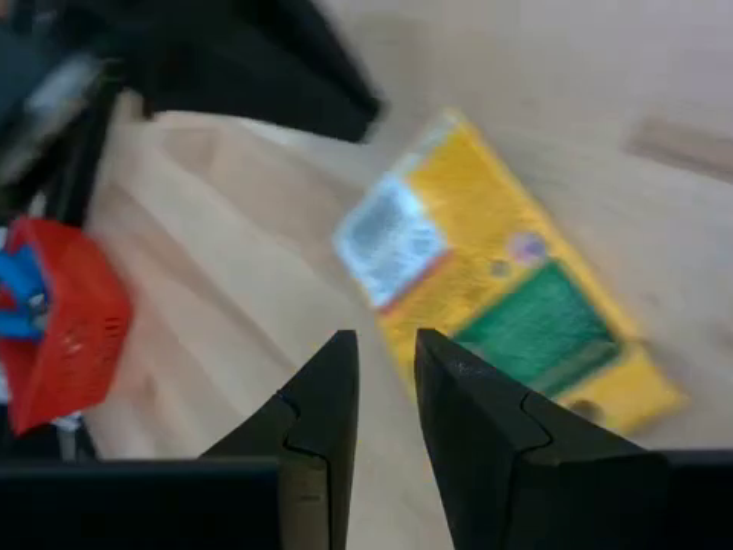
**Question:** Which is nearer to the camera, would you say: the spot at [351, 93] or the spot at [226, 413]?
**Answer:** spot at [351, 93]

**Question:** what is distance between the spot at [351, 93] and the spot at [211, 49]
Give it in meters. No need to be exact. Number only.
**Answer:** 0.05

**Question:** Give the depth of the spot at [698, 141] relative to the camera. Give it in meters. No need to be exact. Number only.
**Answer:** 0.13

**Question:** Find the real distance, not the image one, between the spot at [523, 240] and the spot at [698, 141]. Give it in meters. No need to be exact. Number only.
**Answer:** 0.05

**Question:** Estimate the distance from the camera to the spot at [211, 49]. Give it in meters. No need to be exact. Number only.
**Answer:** 0.14

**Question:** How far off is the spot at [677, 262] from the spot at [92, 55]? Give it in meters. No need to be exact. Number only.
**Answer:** 0.17

